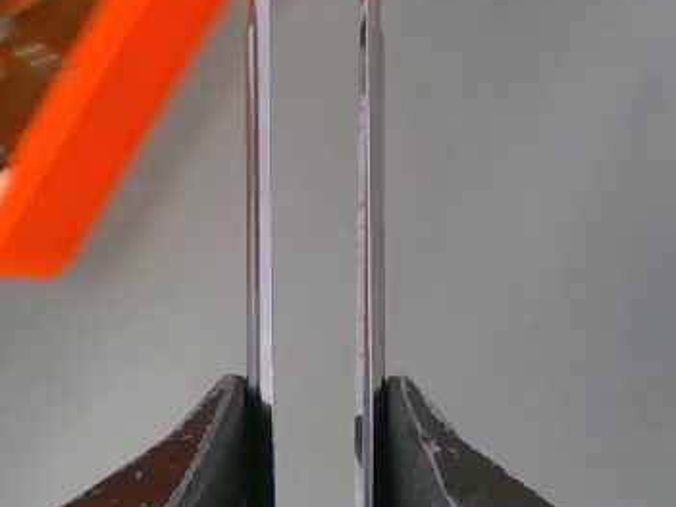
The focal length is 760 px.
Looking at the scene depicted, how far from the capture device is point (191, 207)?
1.044ft

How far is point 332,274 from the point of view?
297 millimetres

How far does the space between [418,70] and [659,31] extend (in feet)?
0.284

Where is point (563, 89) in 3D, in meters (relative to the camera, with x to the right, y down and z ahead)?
(0.082, -0.059, 0.277)

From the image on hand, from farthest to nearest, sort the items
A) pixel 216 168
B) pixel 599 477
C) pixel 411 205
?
pixel 216 168 > pixel 411 205 > pixel 599 477

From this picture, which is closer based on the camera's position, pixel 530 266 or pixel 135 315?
pixel 530 266

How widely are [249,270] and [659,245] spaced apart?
15.5cm

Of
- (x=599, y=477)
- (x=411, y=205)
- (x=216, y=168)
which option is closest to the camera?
(x=599, y=477)

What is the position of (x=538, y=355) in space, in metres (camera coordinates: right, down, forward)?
(0.072, 0.037, 0.271)

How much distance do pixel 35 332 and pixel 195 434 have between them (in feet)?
0.840

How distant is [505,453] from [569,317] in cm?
5.5

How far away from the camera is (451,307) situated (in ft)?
0.925

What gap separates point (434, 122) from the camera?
29.0 centimetres

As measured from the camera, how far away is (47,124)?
0.901ft

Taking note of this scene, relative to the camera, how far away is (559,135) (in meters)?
0.276

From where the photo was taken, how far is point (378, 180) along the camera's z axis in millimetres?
294

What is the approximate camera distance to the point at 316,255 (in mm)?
299

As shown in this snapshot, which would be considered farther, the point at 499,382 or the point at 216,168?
the point at 216,168

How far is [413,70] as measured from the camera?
0.295 m

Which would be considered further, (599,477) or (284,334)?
(284,334)

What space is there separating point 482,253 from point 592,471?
0.087 m

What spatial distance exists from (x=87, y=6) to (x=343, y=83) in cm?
11.3

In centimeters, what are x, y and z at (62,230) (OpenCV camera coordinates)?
(-11.5, -1.0, 31.6)
